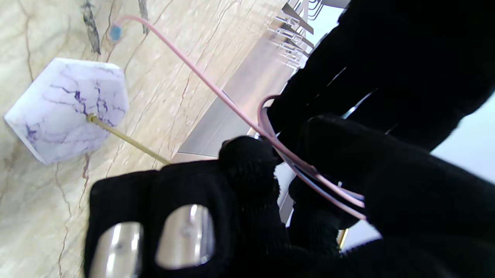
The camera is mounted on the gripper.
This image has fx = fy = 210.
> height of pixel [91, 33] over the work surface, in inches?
0.0
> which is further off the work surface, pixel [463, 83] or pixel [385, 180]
pixel [463, 83]
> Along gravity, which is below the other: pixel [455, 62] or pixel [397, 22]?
pixel [397, 22]
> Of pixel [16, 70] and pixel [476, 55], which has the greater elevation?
pixel [476, 55]
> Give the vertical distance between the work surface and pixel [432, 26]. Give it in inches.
7.8
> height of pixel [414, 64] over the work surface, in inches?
8.0
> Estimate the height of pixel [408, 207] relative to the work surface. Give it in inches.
7.6
